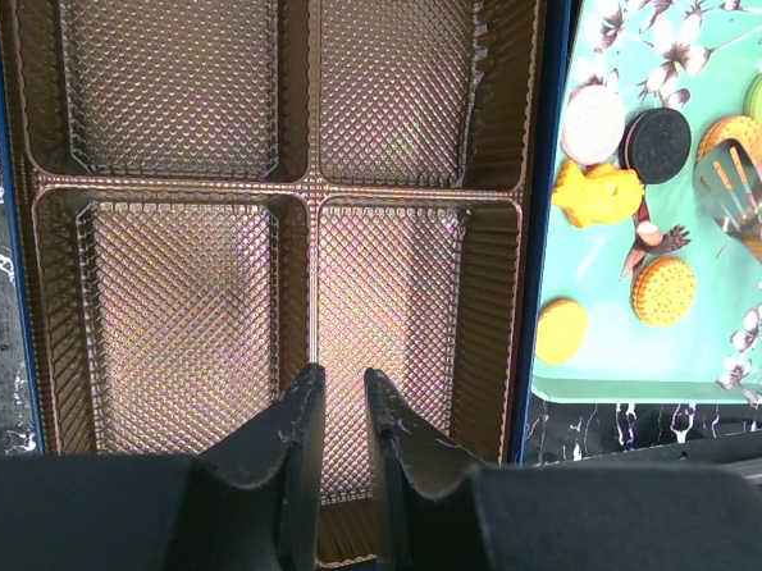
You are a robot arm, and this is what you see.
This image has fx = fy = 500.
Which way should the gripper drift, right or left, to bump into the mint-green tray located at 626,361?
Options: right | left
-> right
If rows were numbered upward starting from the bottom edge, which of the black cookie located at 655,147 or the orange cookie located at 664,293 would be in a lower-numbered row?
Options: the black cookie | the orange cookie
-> the orange cookie
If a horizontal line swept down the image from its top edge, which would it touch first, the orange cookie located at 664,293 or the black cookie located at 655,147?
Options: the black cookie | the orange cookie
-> the black cookie
